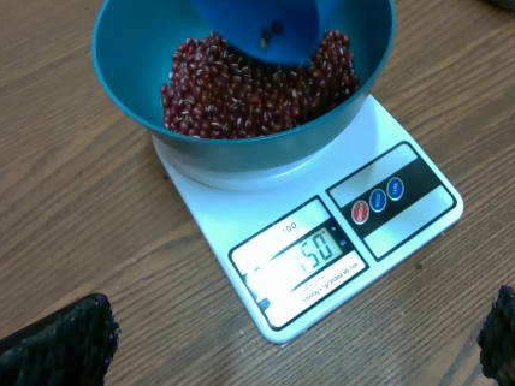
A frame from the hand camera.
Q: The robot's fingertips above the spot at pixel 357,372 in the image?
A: yes
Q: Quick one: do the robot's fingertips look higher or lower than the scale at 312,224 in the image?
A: lower
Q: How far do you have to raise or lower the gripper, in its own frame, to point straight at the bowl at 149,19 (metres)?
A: up 0.054 metres
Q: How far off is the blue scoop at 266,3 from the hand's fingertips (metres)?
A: 0.171 metres
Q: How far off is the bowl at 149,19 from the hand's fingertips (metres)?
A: 0.232 metres
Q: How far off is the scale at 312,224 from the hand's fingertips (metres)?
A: 0.151 metres
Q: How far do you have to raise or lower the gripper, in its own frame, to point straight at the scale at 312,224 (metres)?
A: down 0.061 metres
